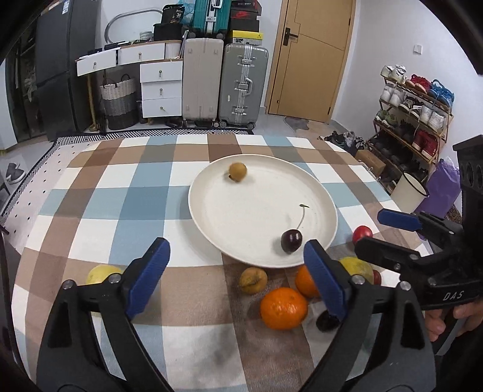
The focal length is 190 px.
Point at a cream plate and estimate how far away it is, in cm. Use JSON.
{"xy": [245, 216], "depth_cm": 28.0}
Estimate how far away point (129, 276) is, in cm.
7.0
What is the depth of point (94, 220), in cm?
23.5
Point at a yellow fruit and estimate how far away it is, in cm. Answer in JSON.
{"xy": [252, 282], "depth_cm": 18.1}
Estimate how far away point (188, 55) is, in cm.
126.7
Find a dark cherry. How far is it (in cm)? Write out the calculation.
Position in the image: (290, 241)
Edges: (280, 241), (302, 241)
Apparent size = 302 - 280 = 22 px
Physical size ≈ 2.8 cm
Depth = focal length * physical size / apparent size = 190 * 2.8 / 22 = 24.2 cm
